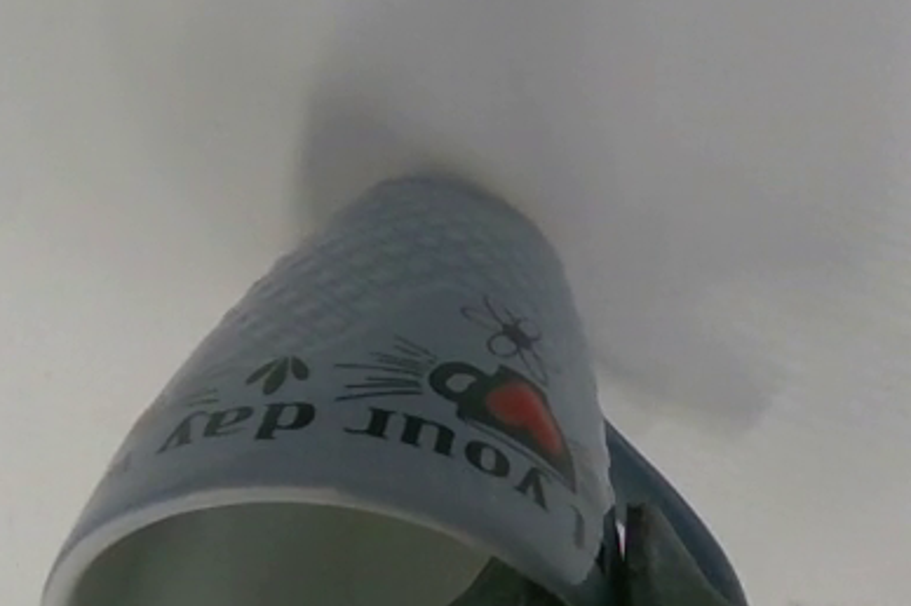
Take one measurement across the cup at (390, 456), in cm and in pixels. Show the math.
Actual span ≈ 5.9 cm
Edges: (136, 422), (608, 486)
Apparent span = sqrt((608 - 136)^2 + (486 - 422)^2) = 476 px
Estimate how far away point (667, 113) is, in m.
0.172
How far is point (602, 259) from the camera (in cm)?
19.1
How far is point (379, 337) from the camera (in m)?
0.128
